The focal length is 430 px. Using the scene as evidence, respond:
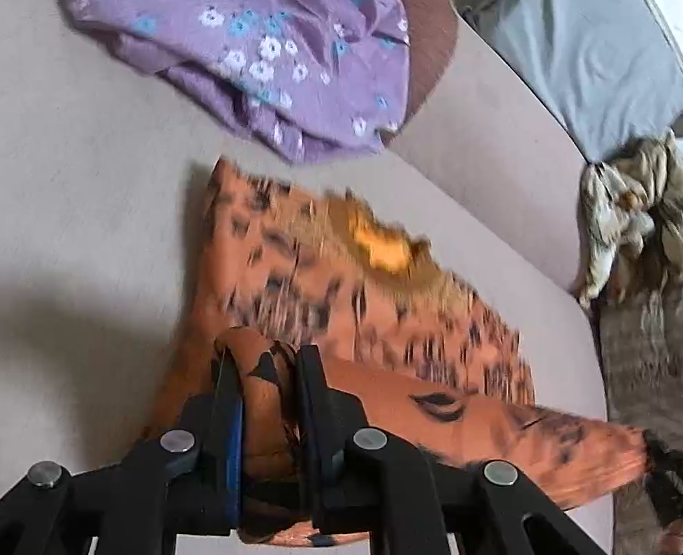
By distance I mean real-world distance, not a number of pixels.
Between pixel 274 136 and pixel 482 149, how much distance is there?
1.307 ft

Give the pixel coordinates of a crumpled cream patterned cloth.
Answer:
[644,214]

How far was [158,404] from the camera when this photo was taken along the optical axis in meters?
0.236

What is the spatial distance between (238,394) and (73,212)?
231 mm

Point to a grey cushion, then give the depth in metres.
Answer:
[589, 40], 0.620 metres

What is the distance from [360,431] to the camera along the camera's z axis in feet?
0.275

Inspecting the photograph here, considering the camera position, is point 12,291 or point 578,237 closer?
point 12,291

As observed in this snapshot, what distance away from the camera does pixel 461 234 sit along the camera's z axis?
25.70 inches

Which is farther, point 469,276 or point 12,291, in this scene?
point 469,276

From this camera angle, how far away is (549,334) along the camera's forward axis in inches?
28.69

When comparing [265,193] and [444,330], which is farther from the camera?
[444,330]

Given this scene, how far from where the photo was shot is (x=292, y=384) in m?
0.109

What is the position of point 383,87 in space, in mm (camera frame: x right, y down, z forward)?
(66, -259, 549)

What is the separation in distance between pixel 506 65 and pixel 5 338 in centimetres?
78.8

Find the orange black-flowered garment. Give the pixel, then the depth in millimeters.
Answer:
(337, 285), 354 millimeters

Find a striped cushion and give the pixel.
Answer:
(665, 368)

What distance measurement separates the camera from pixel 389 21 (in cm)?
49.8

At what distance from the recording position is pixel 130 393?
0.230 m

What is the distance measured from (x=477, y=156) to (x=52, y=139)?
0.607 meters

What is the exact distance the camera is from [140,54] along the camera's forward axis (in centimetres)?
31.9

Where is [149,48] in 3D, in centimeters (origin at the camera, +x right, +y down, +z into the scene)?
(-16.6, -20.7, 31.5)
